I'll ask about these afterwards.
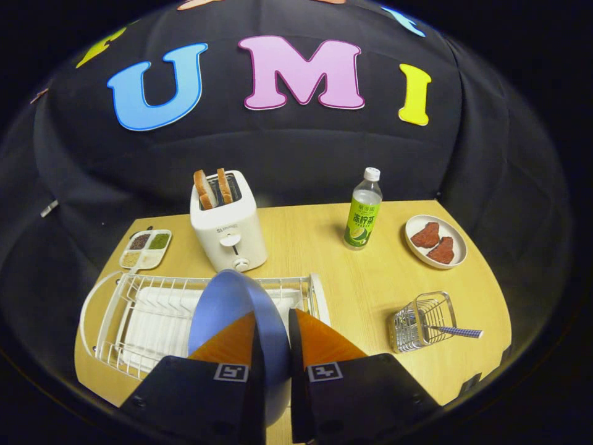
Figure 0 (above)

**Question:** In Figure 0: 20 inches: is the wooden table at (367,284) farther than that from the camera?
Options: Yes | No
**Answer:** No

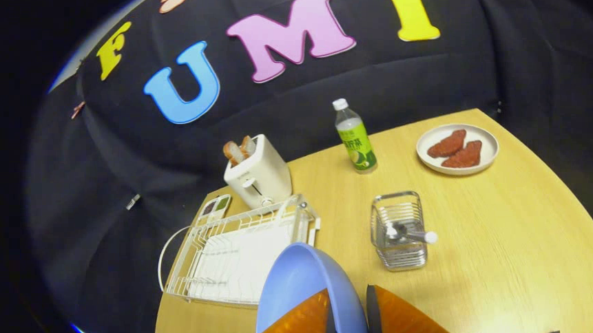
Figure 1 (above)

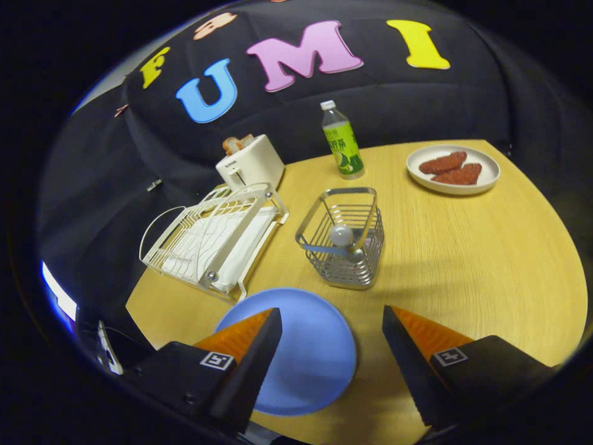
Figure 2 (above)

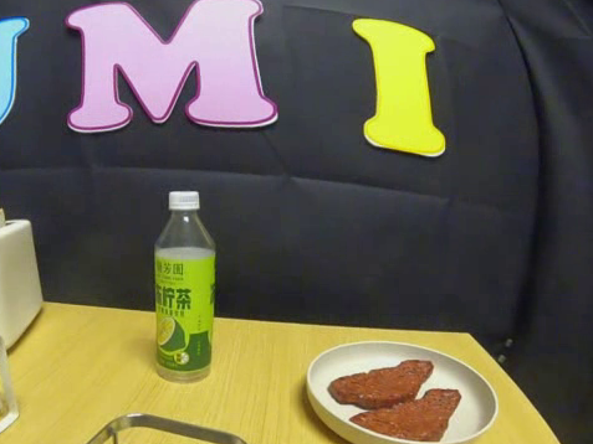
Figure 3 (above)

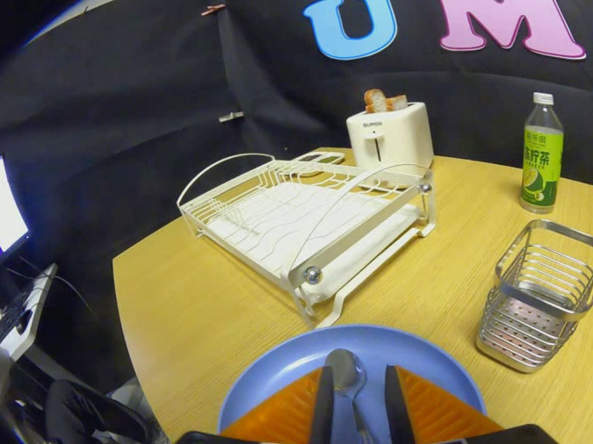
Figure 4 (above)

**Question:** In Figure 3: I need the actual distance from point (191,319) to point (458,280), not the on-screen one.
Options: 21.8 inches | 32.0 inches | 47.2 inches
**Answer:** 21.8 inches

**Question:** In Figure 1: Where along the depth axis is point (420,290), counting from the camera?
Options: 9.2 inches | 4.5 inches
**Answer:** 9.2 inches

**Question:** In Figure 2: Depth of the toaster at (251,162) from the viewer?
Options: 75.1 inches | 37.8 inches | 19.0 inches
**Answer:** 19.0 inches

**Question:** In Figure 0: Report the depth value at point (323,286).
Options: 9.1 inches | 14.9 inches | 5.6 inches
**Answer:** 14.9 inches

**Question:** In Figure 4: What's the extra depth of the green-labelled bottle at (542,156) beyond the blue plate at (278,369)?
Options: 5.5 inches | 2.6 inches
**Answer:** 2.6 inches

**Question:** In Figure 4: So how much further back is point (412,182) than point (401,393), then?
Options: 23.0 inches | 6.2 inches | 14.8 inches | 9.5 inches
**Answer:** 9.5 inches

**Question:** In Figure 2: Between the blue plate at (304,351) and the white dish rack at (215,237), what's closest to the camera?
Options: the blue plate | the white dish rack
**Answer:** the blue plate

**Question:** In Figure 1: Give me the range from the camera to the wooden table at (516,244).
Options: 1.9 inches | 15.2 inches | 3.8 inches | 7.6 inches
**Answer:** 7.6 inches

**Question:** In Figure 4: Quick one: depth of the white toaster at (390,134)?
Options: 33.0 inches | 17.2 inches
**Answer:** 17.2 inches

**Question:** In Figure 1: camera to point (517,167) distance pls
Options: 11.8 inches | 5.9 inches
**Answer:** 11.8 inches

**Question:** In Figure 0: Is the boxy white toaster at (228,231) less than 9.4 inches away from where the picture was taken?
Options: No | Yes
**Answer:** No

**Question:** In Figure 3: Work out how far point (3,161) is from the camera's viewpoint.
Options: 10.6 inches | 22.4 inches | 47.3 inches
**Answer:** 22.4 inches

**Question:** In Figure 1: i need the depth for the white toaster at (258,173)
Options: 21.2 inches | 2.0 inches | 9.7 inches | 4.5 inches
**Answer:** 21.2 inches

